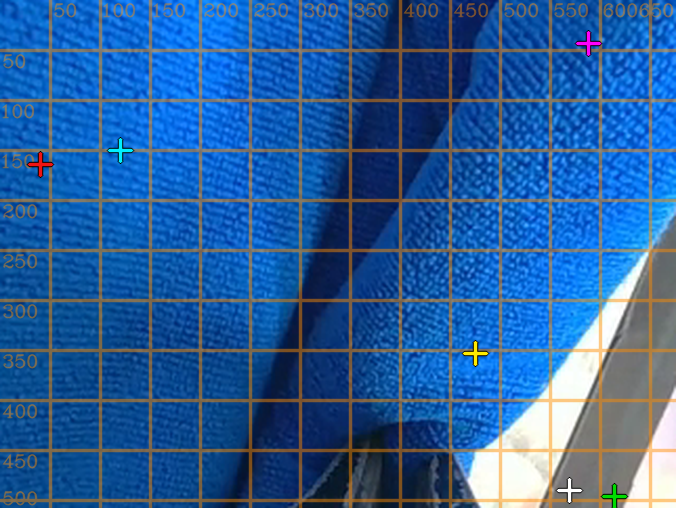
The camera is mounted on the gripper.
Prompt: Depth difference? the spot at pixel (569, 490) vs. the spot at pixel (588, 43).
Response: 9.4 inches

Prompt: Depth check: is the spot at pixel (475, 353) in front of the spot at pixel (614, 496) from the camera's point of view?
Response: yes

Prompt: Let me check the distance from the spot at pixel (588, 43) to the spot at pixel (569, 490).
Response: 11.1 inches

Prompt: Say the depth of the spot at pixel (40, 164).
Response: 3.9 inches

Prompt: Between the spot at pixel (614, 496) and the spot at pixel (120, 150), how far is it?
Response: 14.7 inches

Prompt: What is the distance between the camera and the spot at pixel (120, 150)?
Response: 4.2 inches

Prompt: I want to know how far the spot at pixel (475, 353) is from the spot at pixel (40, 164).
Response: 2.6 inches

